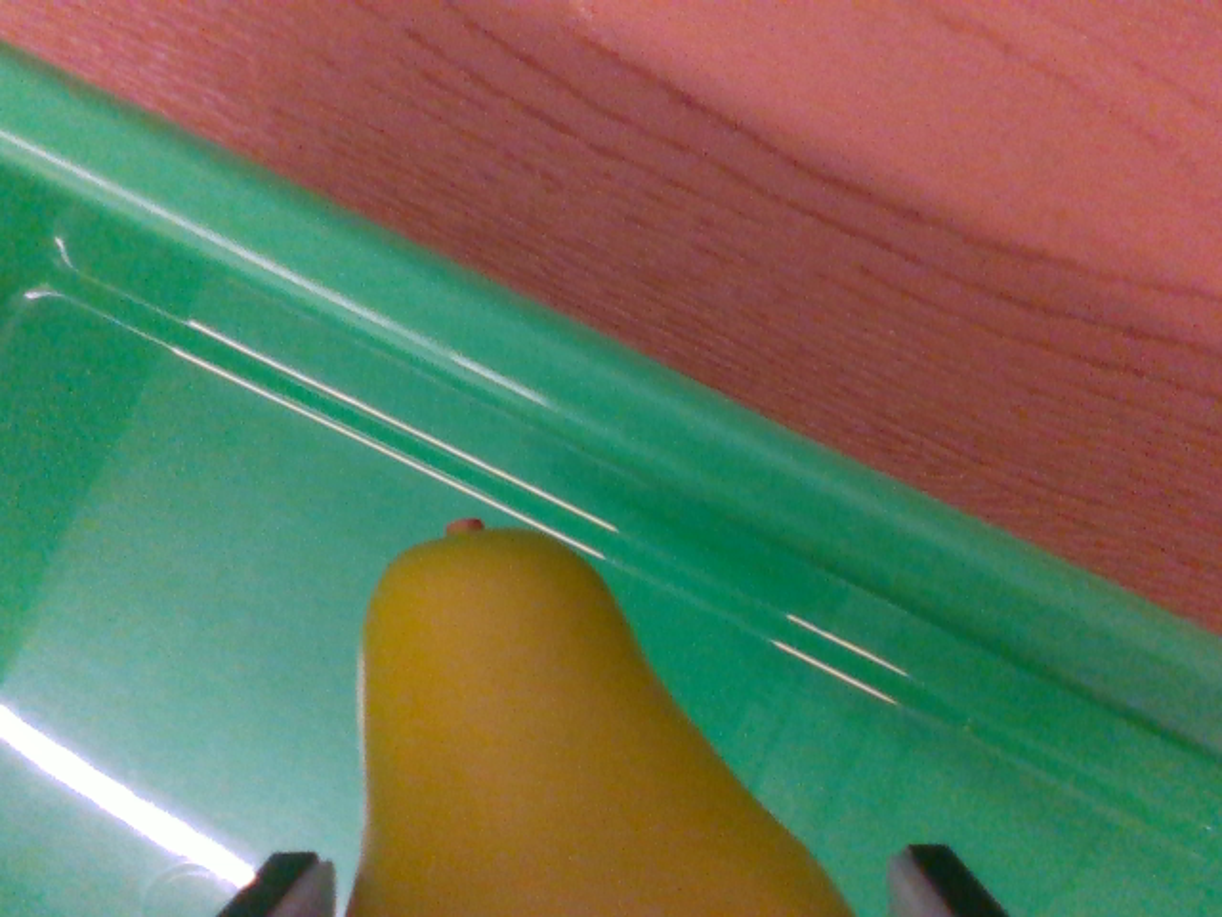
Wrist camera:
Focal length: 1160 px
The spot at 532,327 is 130 millimeters above the table.
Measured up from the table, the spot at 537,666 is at 136 millimeters.
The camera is 266 millimeters above the table.
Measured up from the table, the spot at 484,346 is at 131 millimeters.
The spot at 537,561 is 120 millimeters above the table.
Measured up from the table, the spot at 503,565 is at 124 millimeters.
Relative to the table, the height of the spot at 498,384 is 130 millimeters.
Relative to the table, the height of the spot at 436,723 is 141 millimeters.
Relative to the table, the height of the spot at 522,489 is 0 millimeters.
